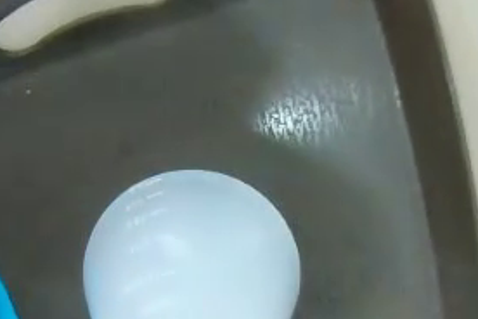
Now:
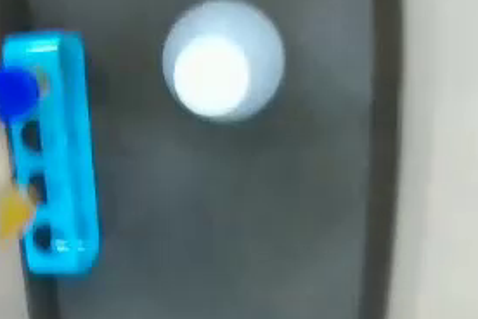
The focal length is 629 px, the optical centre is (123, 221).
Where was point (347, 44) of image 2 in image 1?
[379, 172]
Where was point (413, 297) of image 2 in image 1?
out of view
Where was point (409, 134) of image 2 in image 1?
out of view
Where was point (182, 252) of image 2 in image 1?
out of view
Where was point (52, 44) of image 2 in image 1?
out of view
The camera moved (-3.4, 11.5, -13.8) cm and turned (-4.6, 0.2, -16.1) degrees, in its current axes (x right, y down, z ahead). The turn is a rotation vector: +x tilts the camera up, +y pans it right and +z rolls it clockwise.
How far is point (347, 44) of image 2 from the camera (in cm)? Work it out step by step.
Match in image 1: (379, 172)
Lens distortion: too large to triangulate
Depth ≈ 41.6 cm
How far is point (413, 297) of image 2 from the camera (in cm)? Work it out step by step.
Match in image 1: out of view, so can't triangulate
Depth ≈ 47.2 cm
